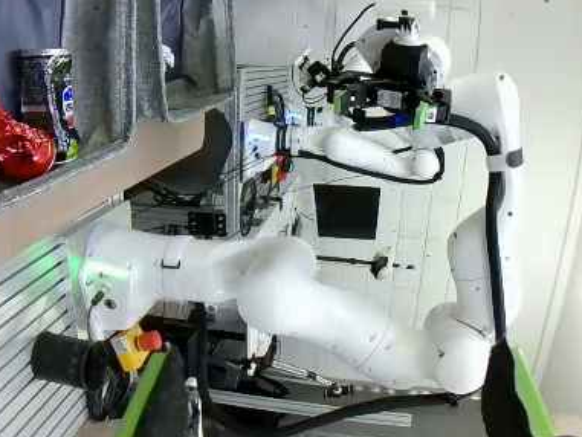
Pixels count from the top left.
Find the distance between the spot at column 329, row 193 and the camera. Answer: I'd say 309.8 centimetres.
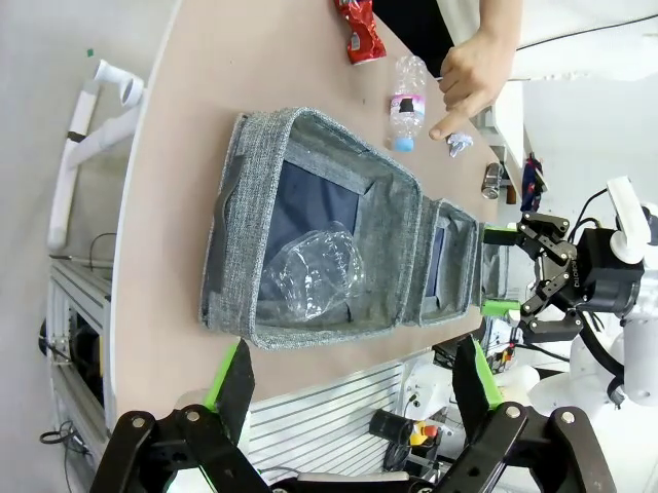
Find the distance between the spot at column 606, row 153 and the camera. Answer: I'd say 309.5 centimetres.
